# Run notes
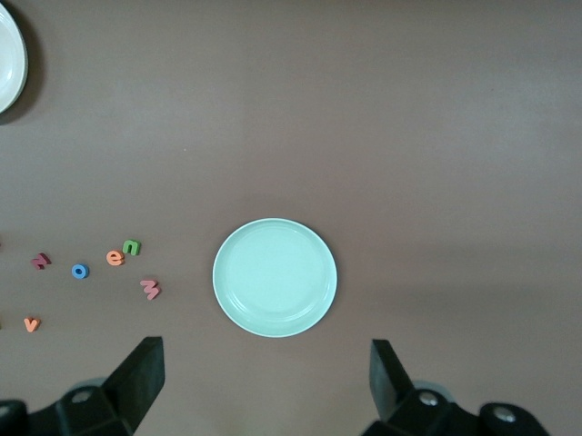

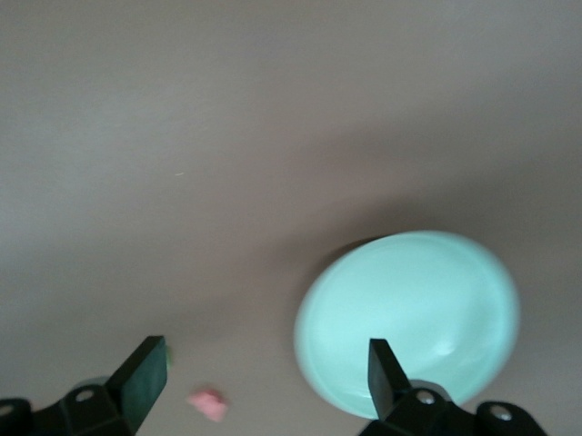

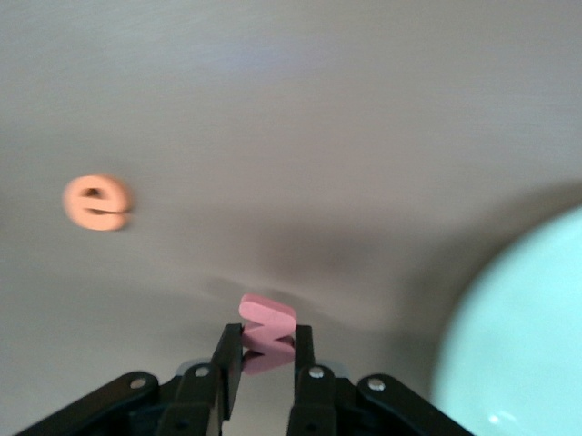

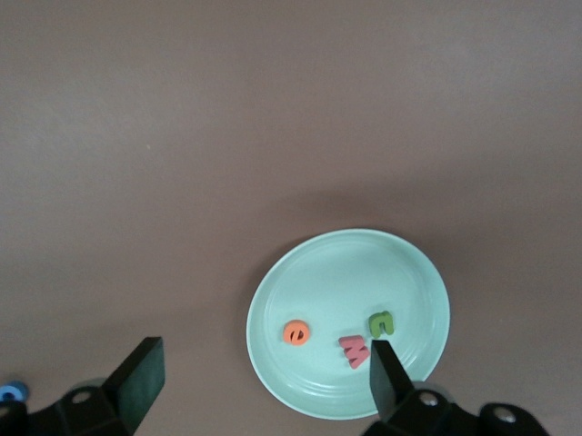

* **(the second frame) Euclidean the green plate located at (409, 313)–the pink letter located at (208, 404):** 22.5 cm
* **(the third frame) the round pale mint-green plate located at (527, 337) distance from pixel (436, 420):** 12.5 cm
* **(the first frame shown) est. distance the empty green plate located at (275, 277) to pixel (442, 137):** 34.2 cm
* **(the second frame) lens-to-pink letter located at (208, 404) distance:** 36.2 cm
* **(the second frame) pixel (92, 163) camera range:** 30.0 cm
